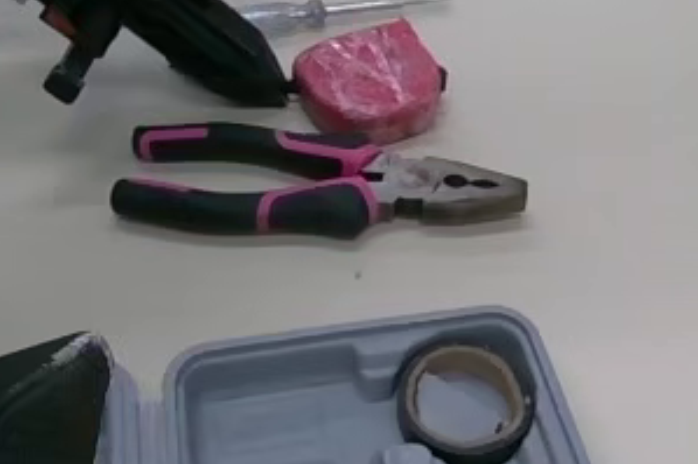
1. Is the dark tape roll small enough across to fit a 100 mm opening? Answer yes or no.
Yes.
2. Looking at this photo, what's the depth of the pliers (mm)?
I'd say 331 mm.
3. Work out how far the dark tape roll at pixel <463, 357> is from the pliers at pixel <365, 187>. I need it in mm.
Around 80 mm, point to point.
